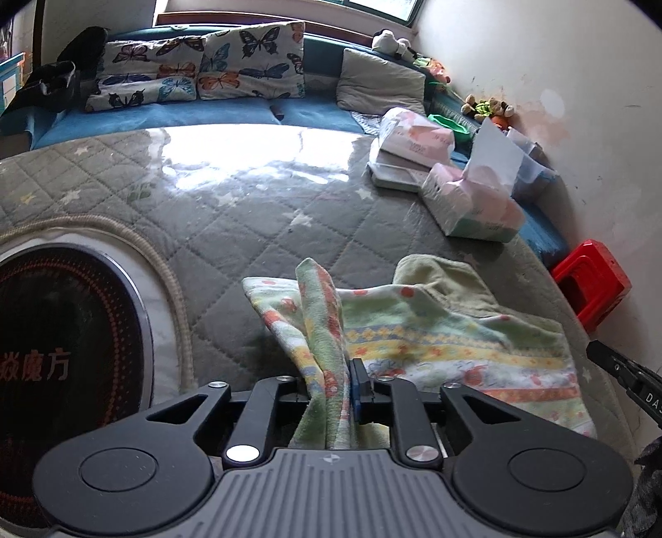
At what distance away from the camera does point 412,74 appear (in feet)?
5.298

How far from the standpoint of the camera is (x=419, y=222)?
1.113 ft

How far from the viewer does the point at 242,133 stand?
0.369 meters

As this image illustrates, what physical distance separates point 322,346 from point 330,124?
1398 millimetres

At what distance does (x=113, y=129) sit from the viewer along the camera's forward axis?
2.794 ft

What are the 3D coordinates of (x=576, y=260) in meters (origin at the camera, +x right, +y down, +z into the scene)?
(1.031, -0.128, 1.003)

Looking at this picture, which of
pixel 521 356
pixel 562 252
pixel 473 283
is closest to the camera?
pixel 521 356

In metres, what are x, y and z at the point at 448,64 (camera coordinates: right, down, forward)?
(0.895, -1.769, 1.796)

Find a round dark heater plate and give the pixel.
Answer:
(62, 352)

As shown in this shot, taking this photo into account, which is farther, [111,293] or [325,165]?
[325,165]

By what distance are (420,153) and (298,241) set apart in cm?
28.9

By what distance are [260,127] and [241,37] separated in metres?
1.371

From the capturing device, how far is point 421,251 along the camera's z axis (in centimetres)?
30.4

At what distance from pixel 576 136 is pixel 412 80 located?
1.092 meters

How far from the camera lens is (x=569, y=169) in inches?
47.29

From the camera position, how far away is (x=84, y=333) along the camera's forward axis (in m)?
0.158

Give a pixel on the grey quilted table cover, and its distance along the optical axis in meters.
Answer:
(248, 215), 0.267 meters

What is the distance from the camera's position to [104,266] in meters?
0.193

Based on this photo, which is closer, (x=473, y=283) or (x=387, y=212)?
(x=473, y=283)

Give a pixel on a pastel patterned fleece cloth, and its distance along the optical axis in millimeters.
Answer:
(435,331), 211 millimeters
